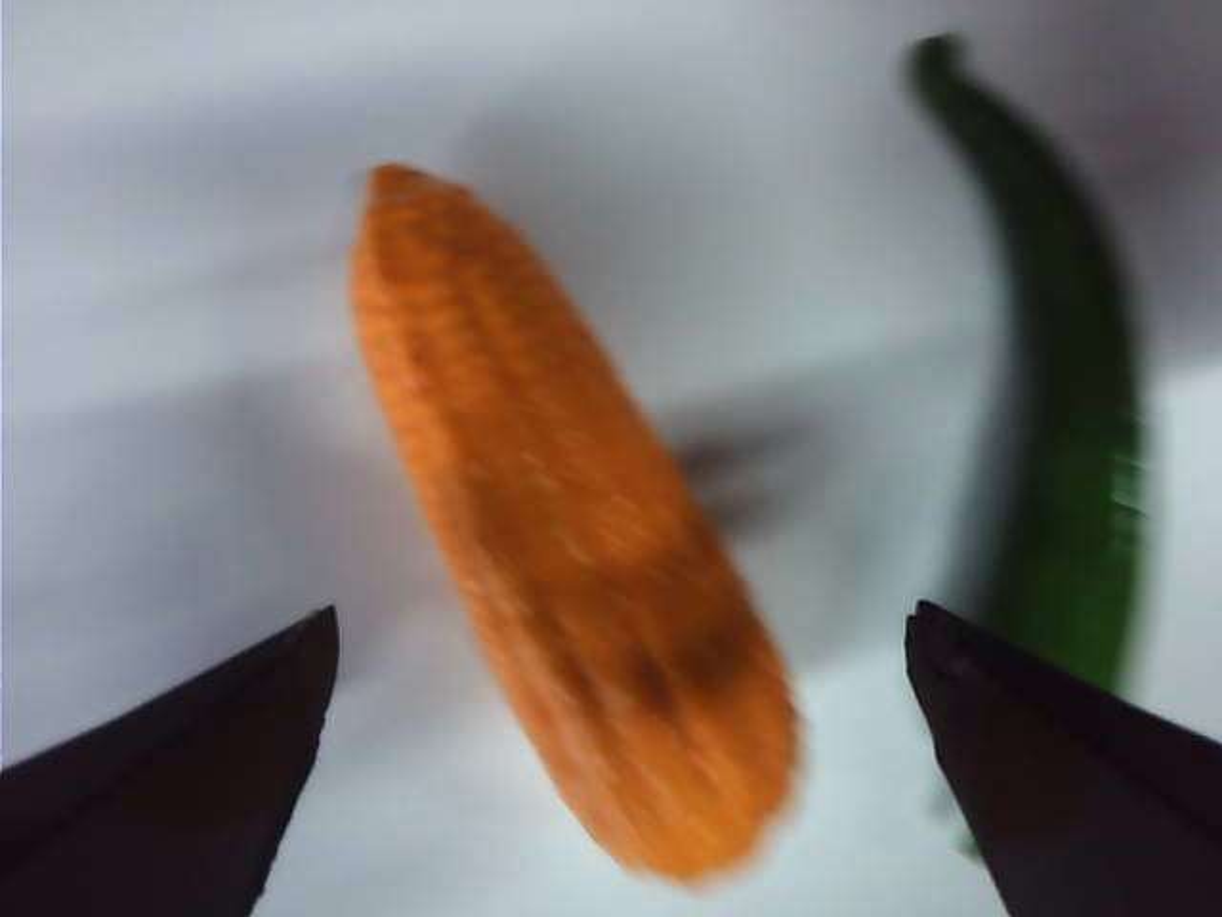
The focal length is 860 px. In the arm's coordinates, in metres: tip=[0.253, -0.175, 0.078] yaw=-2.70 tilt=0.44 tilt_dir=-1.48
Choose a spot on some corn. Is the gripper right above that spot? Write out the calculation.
Corn: at (575, 554)
Where the gripper would land: (584, 596)
Error right in the image: about -0.007 m
Error up in the image: about 0.012 m
Image right, in the arm's axes = (cos(yaw), sin(yaw)) = (cos(-2.70), sin(-2.70)) = (-0.904, -0.427)
Image up, in the arm's axes = (-sin(yaw), cos(yaw)) = (0.427, -0.904)
Move = error right * image right + error up * image up = -0.007 * (-0.904, -0.427) + 0.012 * (0.427, -0.904) = (0.011, -0.008) m
Goal = tip + move = (0.253, -0.175) + (0.011, -0.008) = (0.264, -0.183) m
Distance to move = sqrt(0.011^2 + (-0.008)^2) = 0.014 m
Lined up (within 0.02 m)? 0.014 < 0.02, so yes
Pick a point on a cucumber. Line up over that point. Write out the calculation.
Cucumber: at (1060, 421)
Where the gripper would land: (584, 596)
Error right in the image: about 0.103 m
Error up in the image: about 0.037 m
Image right, in the arm's axes = (cos(yaw), sin(yaw)) = (cos(-2.70), sin(-2.70)) = (-0.904, -0.427)
Image up, in the arm's axes = (-sin(yaw), cos(yaw)) = (0.427, -0.904)
Move = error right * image right + error up * image up = 0.103 * (-0.904, -0.427) + 0.037 * (0.427, -0.904) = (-0.077, -0.077) m
Goal = tip + move = (0.253, -0.175) + (-0.077, -0.077) = (0.176, -0.252) m
Distance to move = sqrt((-0.077)^2 + (-0.077)^2) = 0.109 m
Lined up to begin with (within 0.02 m)? 0.109 >= 0.02, so no
